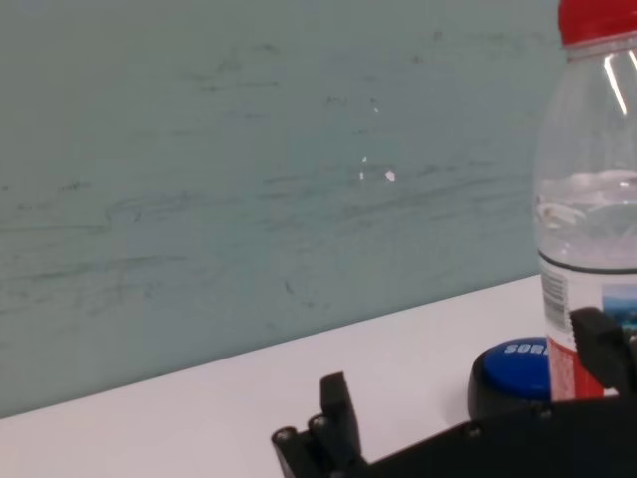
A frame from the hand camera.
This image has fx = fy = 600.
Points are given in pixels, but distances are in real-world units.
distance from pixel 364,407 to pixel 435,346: 9.8 cm
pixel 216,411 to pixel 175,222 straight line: 14.9 cm
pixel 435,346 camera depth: 47.0 cm
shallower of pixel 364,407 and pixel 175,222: Pixel 364,407
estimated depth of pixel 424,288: 55.4 cm
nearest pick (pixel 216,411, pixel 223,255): Pixel 216,411
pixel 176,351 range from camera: 49.4 cm
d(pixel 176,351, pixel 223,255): 8.8 cm
